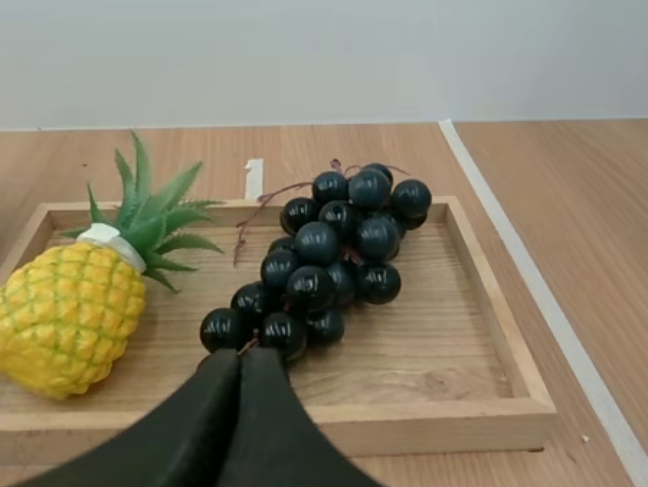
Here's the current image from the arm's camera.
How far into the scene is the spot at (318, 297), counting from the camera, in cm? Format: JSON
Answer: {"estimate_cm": 24.4}
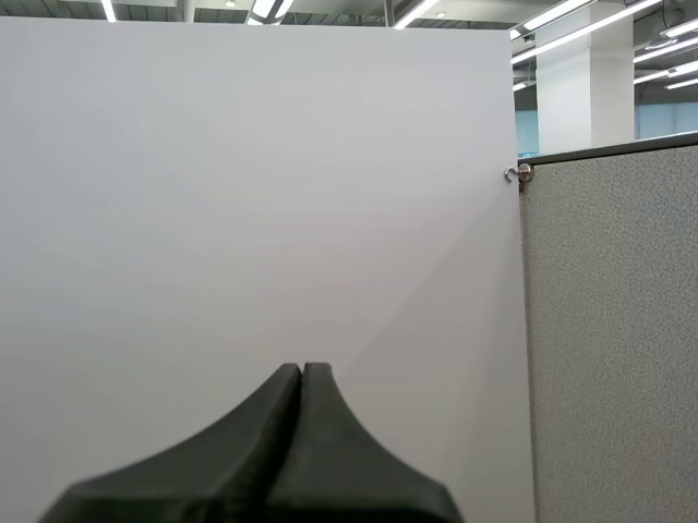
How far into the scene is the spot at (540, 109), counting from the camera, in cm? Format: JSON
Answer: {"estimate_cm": 422.5}
